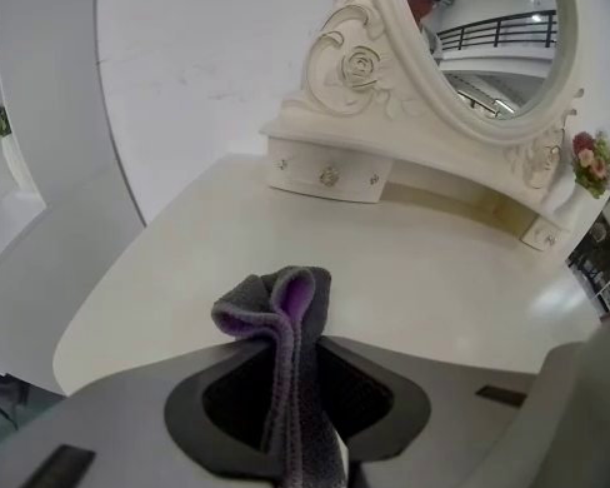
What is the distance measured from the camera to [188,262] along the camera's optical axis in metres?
0.16

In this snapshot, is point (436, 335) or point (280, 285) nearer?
point (280, 285)

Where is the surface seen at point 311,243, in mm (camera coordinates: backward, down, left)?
(-203, -1, -7)

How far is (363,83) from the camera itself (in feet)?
0.79

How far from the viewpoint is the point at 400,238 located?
0.23m

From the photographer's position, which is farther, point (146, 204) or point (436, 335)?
point (146, 204)

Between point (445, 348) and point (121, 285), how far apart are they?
299 millimetres

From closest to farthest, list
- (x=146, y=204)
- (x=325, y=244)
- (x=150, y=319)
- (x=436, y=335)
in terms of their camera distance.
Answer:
1. (x=150, y=319)
2. (x=436, y=335)
3. (x=325, y=244)
4. (x=146, y=204)

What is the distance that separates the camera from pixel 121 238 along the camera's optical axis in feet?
1.47

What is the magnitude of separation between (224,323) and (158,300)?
8.4cm

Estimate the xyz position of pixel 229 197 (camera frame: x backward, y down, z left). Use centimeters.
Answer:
(-25.0, -6.7, 10.7)

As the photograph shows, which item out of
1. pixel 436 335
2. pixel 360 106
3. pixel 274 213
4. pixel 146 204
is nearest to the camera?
pixel 436 335

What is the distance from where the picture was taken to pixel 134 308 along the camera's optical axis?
4.74 inches

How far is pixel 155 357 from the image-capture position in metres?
0.10

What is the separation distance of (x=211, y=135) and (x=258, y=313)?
1.335 feet

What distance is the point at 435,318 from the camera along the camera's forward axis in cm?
15.3

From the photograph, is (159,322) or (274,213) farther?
(274,213)

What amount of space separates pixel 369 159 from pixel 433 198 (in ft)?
0.69

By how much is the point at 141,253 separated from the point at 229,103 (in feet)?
1.05

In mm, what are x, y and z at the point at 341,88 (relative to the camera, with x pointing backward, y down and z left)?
(-250, -250, -63)

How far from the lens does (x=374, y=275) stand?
0.595 ft

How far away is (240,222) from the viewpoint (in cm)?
21.5

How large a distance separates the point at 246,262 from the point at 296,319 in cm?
9.4
